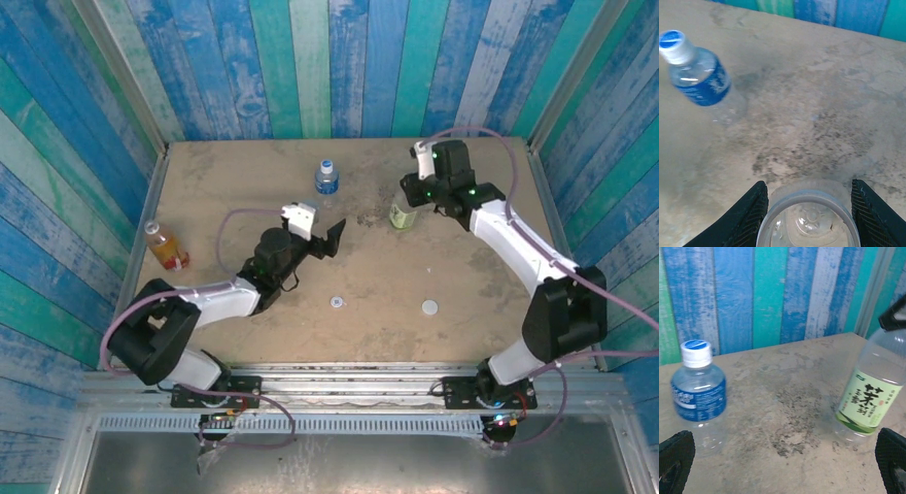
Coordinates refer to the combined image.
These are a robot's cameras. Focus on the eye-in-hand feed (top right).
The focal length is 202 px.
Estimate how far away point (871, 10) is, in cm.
37.9
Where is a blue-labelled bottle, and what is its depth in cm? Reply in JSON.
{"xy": [700, 78], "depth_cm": 23.6}
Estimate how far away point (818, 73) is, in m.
0.372
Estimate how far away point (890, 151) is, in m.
0.303
